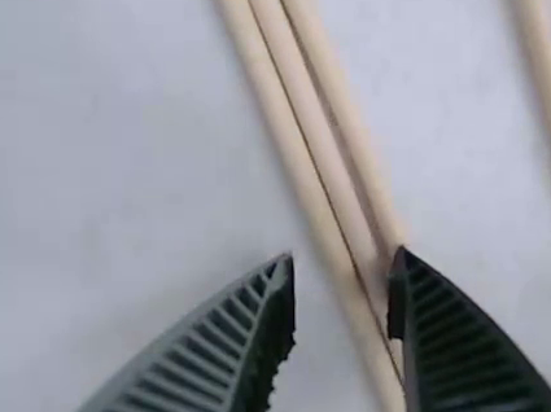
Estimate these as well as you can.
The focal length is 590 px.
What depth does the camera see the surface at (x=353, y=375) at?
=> The camera is 15.8 cm from the surface at (x=353, y=375).
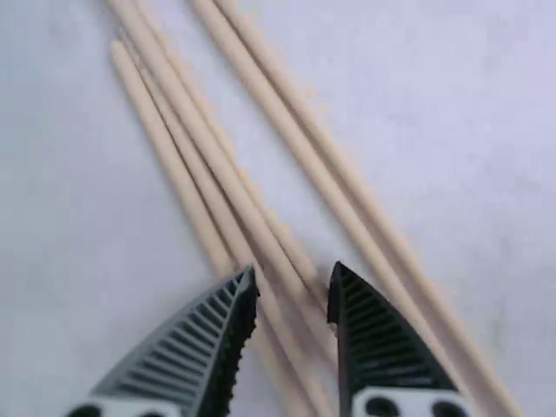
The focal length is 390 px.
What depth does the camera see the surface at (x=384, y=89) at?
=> The camera is 14.0 cm from the surface at (x=384, y=89).
